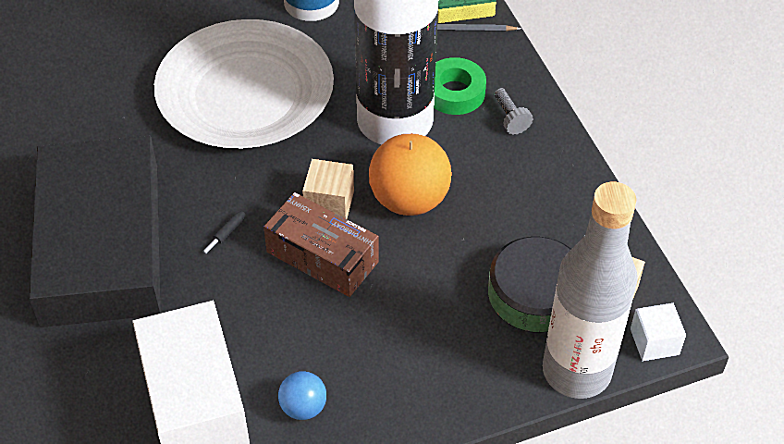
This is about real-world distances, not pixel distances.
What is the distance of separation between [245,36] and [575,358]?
0.517 m

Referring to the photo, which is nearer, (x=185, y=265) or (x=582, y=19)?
(x=185, y=265)

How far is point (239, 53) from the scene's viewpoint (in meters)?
1.333

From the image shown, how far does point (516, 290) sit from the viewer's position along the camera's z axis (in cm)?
111.5

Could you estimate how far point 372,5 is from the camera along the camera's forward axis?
3.695ft

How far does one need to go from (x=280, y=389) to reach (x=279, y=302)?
0.363 ft

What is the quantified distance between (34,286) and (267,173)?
0.253m

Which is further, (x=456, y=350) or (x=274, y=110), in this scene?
(x=274, y=110)

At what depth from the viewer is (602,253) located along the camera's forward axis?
95.4 centimetres

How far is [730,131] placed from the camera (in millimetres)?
2532

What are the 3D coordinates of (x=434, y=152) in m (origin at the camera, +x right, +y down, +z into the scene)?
(0.039, -0.063, 1.173)

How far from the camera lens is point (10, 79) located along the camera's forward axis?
1.317m

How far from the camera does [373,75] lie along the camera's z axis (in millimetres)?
1193

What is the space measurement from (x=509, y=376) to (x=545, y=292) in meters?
0.079

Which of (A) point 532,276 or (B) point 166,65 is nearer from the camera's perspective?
(A) point 532,276

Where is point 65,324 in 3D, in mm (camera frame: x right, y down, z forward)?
(-286, 89, 1131)

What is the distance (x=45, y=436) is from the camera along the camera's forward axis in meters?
1.065
